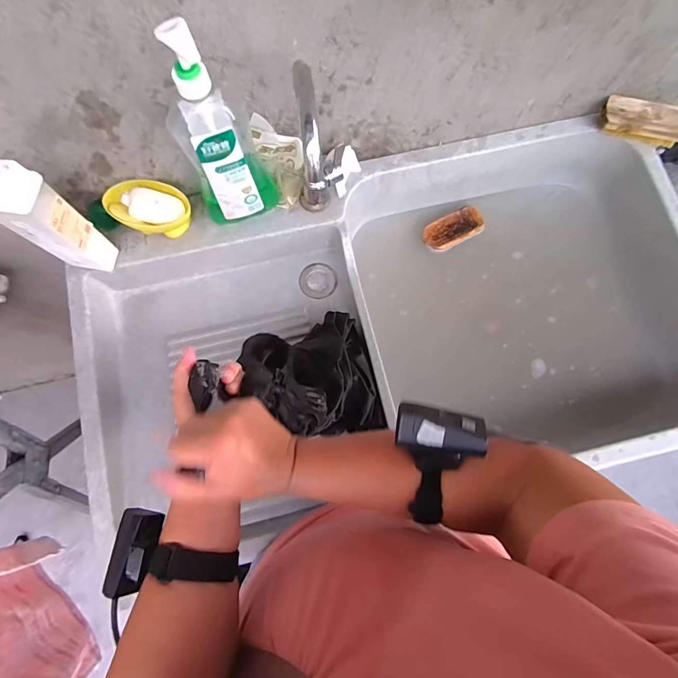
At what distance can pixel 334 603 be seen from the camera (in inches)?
11.40

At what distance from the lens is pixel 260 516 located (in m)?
0.56

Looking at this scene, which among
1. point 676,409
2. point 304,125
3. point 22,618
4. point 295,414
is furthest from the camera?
point 676,409

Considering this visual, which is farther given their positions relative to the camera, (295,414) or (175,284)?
(175,284)

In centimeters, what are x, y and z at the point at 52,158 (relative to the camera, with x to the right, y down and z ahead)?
(-37.2, -23.2, 53.2)

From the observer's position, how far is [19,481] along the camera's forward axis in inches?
20.29

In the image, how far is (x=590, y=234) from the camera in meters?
0.68

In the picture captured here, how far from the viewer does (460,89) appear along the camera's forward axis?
22.06 inches

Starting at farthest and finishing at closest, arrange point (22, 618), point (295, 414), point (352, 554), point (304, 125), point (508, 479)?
point (22, 618), point (295, 414), point (304, 125), point (352, 554), point (508, 479)

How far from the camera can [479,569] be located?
0.801 feet

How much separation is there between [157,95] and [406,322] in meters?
0.48

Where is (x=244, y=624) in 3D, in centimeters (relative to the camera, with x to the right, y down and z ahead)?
(-8.4, 25.7, 34.2)

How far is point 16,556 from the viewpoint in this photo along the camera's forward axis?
54.7 centimetres

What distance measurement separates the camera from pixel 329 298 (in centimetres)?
68.7

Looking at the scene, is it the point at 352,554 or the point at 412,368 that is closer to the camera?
the point at 352,554

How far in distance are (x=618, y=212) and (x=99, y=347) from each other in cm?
86.3

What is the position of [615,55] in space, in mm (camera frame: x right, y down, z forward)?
(381, -387, 549)

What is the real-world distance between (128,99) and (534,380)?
712mm

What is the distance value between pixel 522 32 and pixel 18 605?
101.7 centimetres

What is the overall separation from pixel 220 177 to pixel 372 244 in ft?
1.03

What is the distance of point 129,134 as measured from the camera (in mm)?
522

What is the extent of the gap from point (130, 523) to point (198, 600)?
3.82 inches

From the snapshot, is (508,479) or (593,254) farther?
(593,254)
